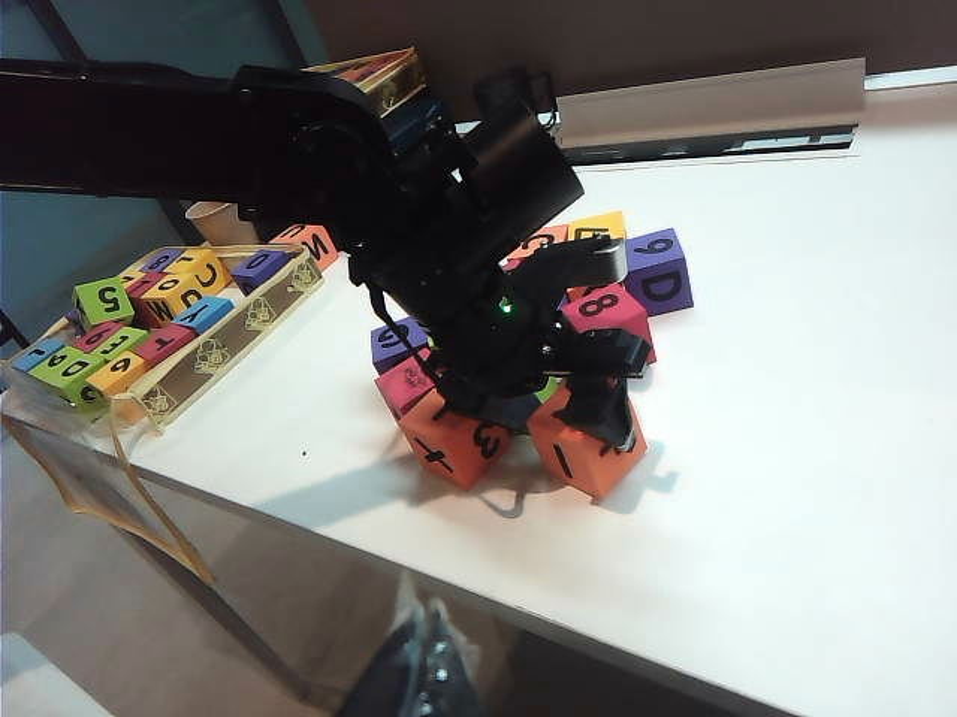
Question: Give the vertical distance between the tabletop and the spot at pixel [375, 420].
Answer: 0 inches

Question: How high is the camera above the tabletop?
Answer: 14 inches

